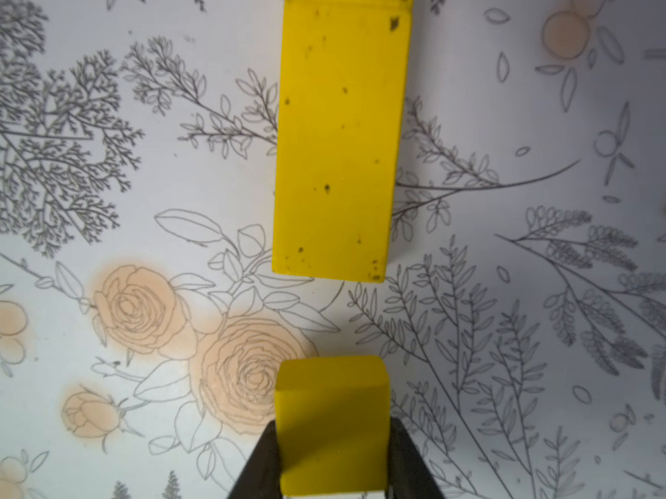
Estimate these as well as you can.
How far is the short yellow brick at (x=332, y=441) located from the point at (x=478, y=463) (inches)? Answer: 2.5
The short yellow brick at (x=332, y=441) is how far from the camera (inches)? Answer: 3.2
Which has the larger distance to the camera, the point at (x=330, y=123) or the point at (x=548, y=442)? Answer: point at (x=548, y=442)
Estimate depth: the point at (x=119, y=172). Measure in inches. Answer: 3.8
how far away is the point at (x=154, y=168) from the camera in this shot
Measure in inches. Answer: 3.8
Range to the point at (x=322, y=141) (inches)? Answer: 3.2
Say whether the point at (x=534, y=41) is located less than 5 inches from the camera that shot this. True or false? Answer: true
